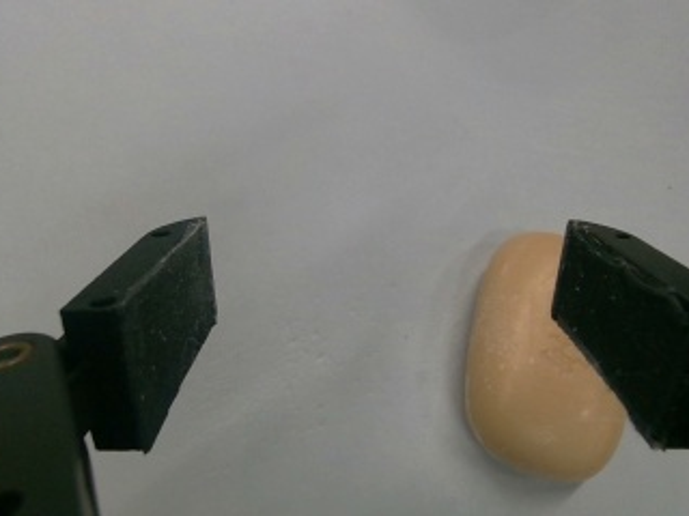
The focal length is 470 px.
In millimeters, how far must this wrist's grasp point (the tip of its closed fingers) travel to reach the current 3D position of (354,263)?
87

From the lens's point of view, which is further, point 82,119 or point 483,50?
point 483,50

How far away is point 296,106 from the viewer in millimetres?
227

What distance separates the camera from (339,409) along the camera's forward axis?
6.64 inches

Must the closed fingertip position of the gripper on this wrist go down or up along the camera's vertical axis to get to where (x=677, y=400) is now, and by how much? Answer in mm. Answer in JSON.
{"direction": "down", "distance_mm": 27}

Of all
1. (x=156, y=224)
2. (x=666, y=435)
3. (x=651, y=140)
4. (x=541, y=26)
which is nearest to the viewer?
(x=666, y=435)

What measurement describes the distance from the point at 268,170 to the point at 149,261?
0.132 meters

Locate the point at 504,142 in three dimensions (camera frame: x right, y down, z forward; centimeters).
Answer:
(7.9, -5.7, 22.9)

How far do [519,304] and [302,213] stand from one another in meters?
0.096

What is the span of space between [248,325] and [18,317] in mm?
84

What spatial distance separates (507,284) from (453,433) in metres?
0.058

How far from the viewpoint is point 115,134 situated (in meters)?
0.211

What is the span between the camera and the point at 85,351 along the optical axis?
7.2cm

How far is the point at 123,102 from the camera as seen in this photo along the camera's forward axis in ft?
0.718

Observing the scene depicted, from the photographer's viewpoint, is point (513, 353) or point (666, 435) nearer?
point (666, 435)

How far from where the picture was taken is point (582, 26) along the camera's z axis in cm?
27.1

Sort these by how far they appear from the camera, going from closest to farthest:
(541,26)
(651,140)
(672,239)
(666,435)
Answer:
(666,435) → (672,239) → (651,140) → (541,26)

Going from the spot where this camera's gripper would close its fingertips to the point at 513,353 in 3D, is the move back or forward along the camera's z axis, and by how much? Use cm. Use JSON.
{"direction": "forward", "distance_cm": 5.1}

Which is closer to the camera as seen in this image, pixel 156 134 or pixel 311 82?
pixel 156 134

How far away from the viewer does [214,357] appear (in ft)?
0.568

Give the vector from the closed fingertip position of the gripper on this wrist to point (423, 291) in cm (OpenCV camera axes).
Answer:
(2.5, 1.8, 8.4)

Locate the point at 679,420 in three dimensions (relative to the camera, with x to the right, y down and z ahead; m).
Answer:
(0.053, 0.026, 0.071)

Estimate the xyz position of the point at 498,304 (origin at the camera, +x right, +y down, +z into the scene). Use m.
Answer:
(0.056, 0.017, 0.170)

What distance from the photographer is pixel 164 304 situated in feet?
0.274

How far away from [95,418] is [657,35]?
1.123 feet

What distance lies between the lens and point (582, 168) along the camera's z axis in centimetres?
22.7

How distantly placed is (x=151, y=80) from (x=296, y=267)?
4.73 inches
